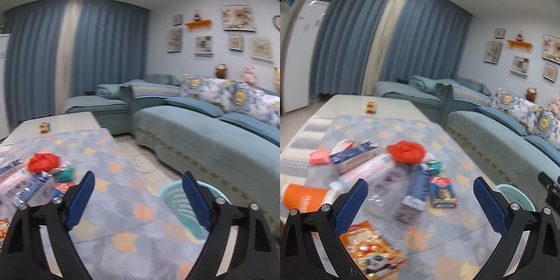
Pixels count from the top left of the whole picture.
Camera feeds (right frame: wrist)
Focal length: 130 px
[request] The dark blue drink carton at x=417, y=189 and the surface at x=494, y=63: distance? (Unit: m) Roughly is fine.
[reply] 2.3
[request] The small pink packet at x=317, y=157 and the multicoloured puzzle cube at x=372, y=108: distance? (Unit: m) Roughly is fine.
[reply] 0.5
[request] The crumpled red plastic bag at x=406, y=152 and the surface at x=308, y=117: distance? (Unit: m) Roughly is fine.
[reply] 1.7
